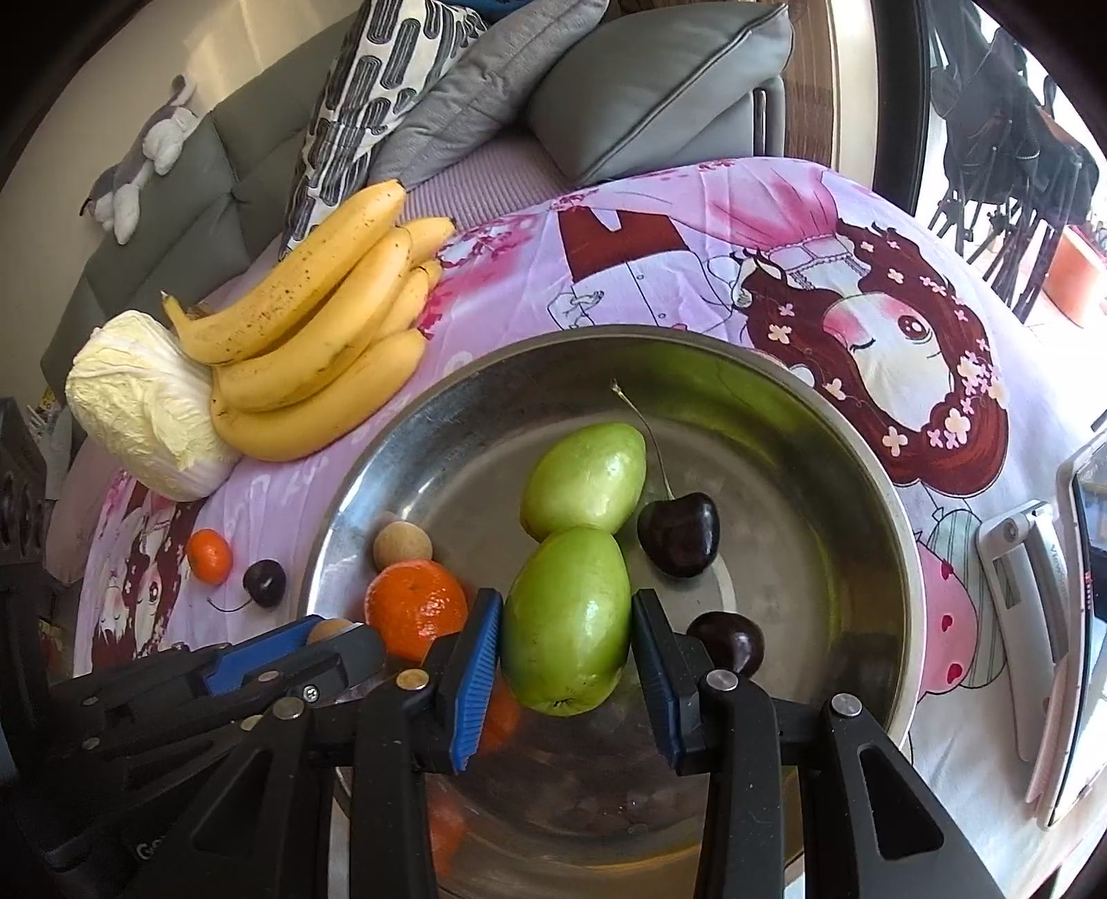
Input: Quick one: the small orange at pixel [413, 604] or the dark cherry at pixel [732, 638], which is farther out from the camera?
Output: small orange
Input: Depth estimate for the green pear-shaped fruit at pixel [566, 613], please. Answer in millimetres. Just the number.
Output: 105
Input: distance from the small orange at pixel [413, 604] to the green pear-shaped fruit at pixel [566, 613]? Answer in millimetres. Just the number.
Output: 67
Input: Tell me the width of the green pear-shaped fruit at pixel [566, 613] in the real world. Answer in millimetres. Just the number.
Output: 34
